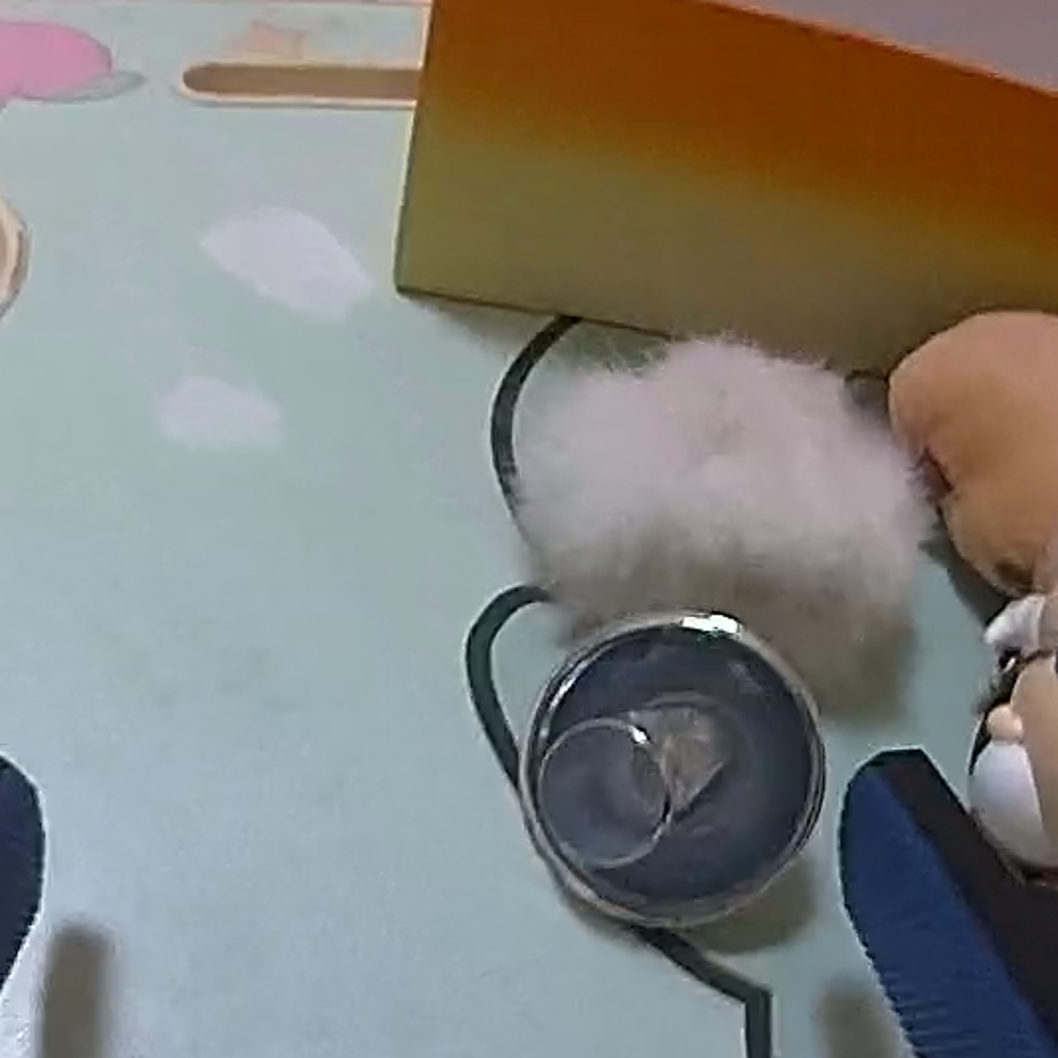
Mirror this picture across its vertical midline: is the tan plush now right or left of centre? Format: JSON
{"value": "left"}
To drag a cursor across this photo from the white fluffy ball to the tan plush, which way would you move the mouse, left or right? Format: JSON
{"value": "right"}
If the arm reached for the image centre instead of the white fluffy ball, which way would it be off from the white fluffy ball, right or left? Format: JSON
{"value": "left"}
